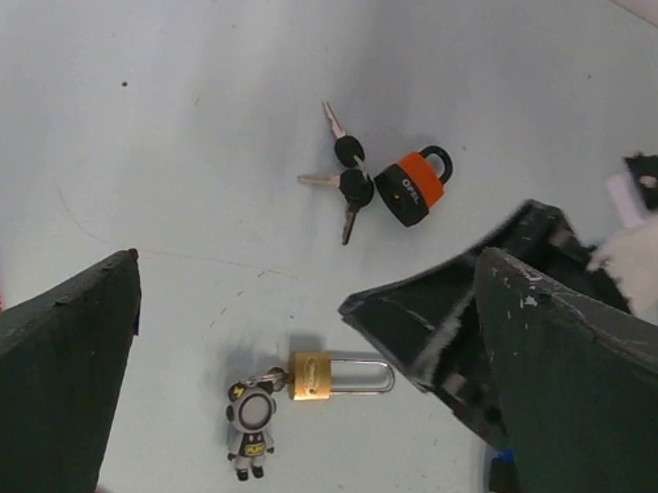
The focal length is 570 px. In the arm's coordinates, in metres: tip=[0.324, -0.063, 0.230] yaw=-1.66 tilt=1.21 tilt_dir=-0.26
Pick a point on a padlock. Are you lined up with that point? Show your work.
Padlock: at (408, 184)
Spot straight below the gripper: (161, 325)
Gap right in the image ≈ 0.167 m
Gap up in the image ≈ 0.104 m
Image right, in the arm's axes = (cos(yaw), sin(yaw)) = (cos(-1.66), sin(-1.66)) = (-0.089, -0.996)
Image up, in the arm's axes = (-sin(yaw), cos(yaw)) = (0.996, -0.089)
Move = gap right × image right + gap up × image up = 0.167 × (-0.089, -0.996) + 0.104 × (0.996, -0.089) = (0.089, -0.176) m
Target = tip + move = (0.324, -0.063) + (0.089, -0.176) = (0.413, -0.239) m
Length of the move = √(0.089² + (-0.176)²) = 0.197 m
Lined up (within 0.02 m)? 0.197 ≥ 0.02, so no
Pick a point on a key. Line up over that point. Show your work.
Key: at (345, 147)
Spot straight below the gripper: (161, 325)
Gap right in the image ≈ 0.125 m
Gap up in the image ≈ 0.133 m
Image right, in the arm's axes = (cos(yaw), sin(yaw)) = (cos(-1.66), sin(-1.66)) = (-0.089, -0.996)
Image up, in the arm's axes = (-sin(yaw), cos(yaw)) = (0.996, -0.089)
Move = gap right × image right + gap up × image up = 0.125 × (-0.089, -0.996) + 0.133 × (0.996, -0.089) = (0.121, -0.136) m
Target = tip + move = (0.324, -0.063) + (0.121, -0.136) = (0.445, -0.199) m
Length of the move = √(0.121² + (-0.136)²) = 0.182 m
Lined up before the move (within 0.02 m)? 0.182 ≥ 0.02, so no
